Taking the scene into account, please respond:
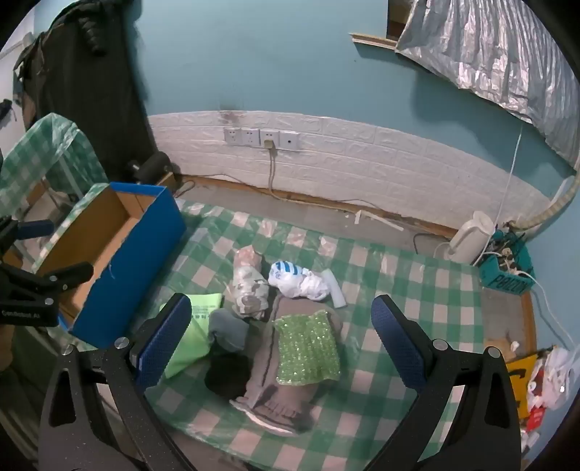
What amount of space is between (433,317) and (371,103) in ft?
2.170

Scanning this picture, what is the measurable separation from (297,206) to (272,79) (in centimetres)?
56.1

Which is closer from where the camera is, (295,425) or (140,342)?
(140,342)

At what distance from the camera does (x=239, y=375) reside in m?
0.237

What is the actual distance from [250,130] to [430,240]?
0.923 metres

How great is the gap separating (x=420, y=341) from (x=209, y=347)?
0.301m

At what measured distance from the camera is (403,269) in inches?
14.10

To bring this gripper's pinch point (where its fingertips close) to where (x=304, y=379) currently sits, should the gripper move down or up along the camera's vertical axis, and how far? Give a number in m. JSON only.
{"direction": "down", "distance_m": 0.130}

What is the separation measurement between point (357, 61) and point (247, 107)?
45.5cm

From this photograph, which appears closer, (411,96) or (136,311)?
(136,311)

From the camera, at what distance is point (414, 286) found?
0.342 meters

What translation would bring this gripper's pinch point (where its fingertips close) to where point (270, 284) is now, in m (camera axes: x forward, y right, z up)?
(0.216, -0.016, -0.042)

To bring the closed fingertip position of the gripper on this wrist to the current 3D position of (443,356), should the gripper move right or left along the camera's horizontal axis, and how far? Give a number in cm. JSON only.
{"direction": "right", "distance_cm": 5.7}

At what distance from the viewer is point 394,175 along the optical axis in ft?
2.560

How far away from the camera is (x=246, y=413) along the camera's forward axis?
222 millimetres

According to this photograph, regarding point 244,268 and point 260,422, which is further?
point 244,268

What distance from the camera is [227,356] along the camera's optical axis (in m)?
0.260

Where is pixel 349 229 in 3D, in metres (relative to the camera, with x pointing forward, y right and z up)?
(0.916, 0.291, 0.021)

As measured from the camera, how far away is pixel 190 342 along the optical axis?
11.35 inches

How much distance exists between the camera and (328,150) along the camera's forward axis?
81.1 centimetres

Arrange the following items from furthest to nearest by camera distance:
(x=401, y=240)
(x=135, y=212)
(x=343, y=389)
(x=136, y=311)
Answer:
(x=401, y=240), (x=135, y=212), (x=136, y=311), (x=343, y=389)

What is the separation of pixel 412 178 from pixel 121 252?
0.931 meters

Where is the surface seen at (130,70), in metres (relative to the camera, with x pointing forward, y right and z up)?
(0.686, -0.738, 0.807)

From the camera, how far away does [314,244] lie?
396 millimetres

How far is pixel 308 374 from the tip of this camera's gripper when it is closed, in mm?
160

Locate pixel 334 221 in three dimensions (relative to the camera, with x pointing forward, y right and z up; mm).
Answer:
(945, 230, 55)

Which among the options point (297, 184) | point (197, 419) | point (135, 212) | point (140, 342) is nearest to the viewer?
point (140, 342)
